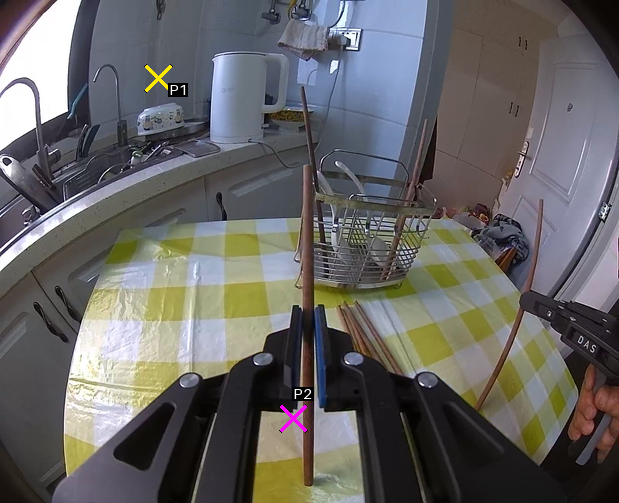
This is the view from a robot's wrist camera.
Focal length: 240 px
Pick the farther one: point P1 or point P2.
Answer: point P1
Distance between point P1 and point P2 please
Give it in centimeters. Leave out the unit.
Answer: 100.2
